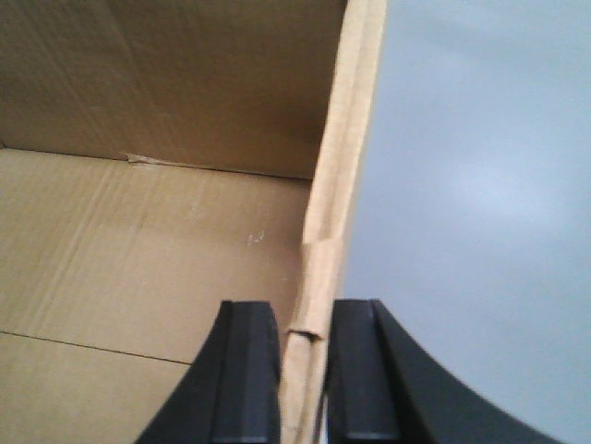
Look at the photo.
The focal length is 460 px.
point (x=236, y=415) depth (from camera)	7.2 cm
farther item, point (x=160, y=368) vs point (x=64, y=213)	Point (x=64, y=213)
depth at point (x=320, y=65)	23.3 cm
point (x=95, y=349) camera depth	28.9 cm
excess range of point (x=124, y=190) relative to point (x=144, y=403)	7.7 cm
